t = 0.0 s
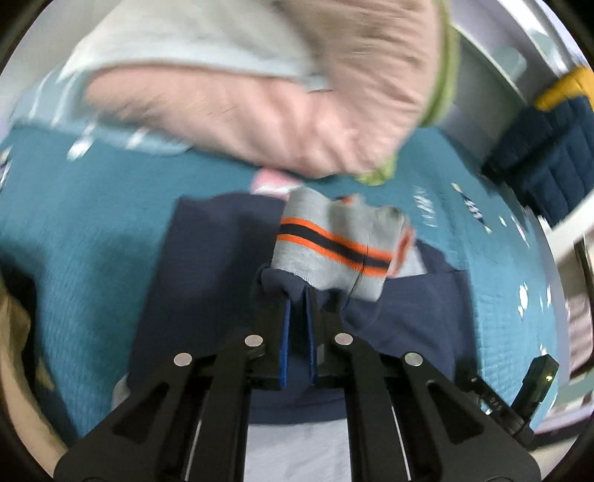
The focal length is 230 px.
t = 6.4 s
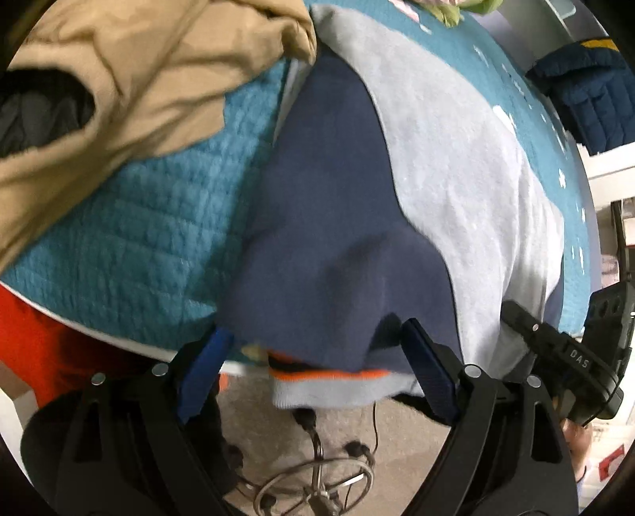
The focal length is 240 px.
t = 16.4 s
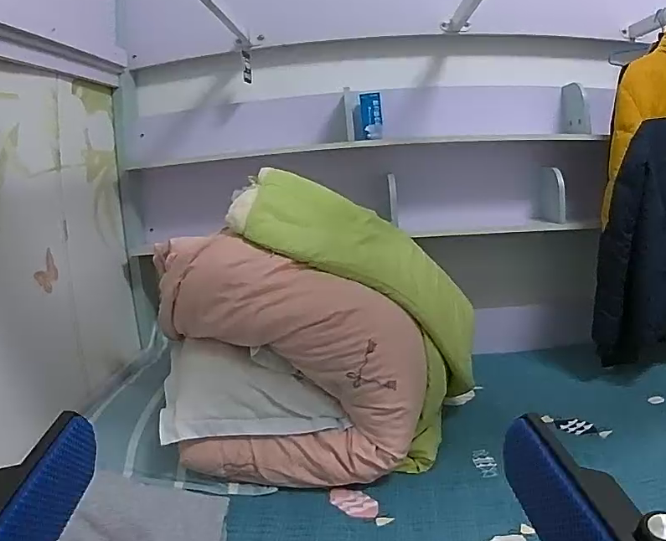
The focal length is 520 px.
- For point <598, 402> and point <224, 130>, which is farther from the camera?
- point <224, 130>
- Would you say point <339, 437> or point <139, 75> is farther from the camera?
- point <139, 75>
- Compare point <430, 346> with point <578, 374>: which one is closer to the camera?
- point <430, 346>
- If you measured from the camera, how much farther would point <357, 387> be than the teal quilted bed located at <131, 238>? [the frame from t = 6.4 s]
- 0.9 inches
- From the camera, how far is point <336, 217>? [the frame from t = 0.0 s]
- 5.4 inches
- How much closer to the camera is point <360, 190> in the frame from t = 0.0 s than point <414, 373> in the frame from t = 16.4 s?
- 23.7 inches
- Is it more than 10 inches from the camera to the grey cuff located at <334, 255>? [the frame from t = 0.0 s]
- nope
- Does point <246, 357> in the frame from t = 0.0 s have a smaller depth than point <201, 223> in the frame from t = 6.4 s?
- yep
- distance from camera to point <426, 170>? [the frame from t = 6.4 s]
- 4.4 inches
